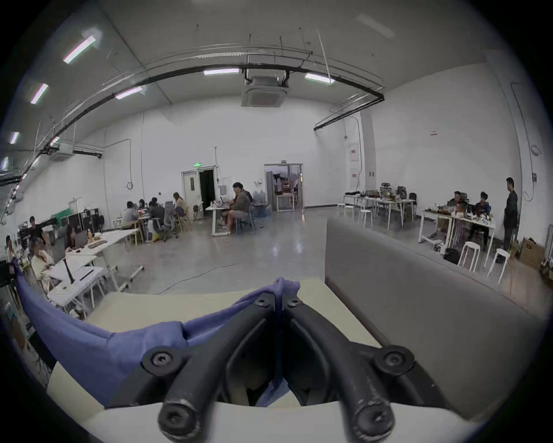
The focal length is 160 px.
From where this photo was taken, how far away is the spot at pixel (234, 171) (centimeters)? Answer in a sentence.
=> From the lens, the spot at pixel (234, 171) is about 639 centimeters away.
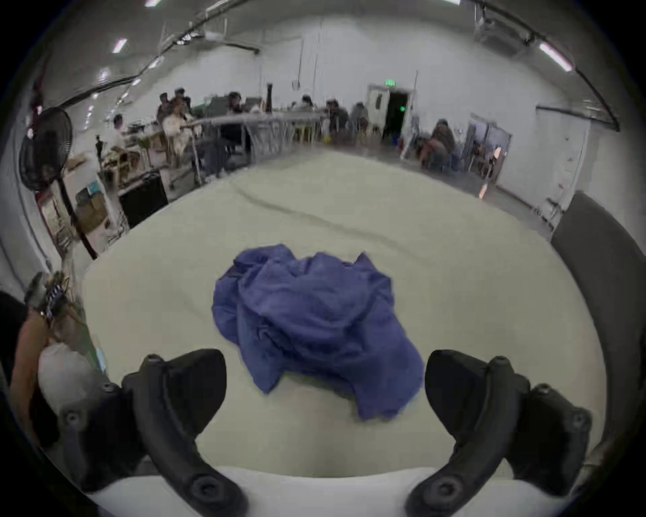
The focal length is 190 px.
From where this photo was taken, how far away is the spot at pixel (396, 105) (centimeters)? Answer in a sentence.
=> From the lens, the spot at pixel (396, 105) is about 466 centimeters away.
